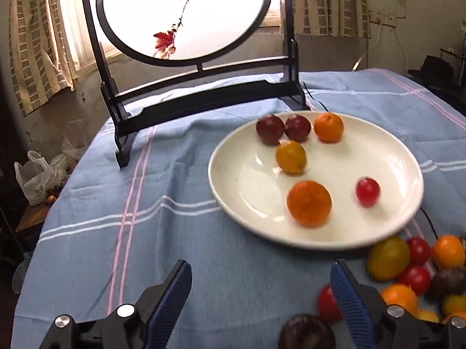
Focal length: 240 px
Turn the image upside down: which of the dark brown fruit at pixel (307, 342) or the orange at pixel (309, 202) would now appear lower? the orange
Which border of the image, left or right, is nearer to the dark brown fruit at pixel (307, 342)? right
